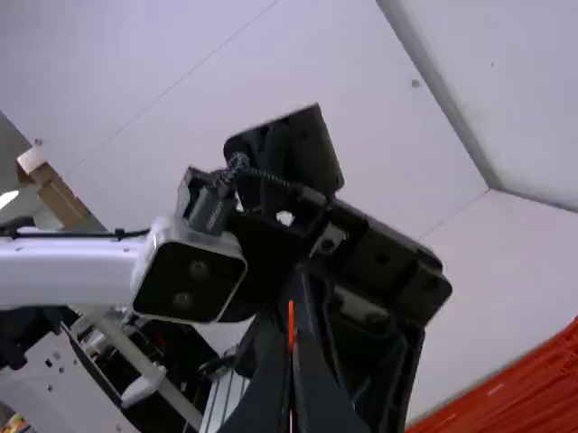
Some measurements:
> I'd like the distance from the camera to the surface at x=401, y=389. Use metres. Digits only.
0.131
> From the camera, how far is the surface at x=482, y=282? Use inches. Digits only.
22.8
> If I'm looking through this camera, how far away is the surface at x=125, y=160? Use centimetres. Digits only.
76.4
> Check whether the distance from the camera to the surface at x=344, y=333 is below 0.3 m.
Yes.
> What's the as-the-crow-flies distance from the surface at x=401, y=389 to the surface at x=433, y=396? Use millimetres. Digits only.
401
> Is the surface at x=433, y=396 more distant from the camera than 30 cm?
Yes.
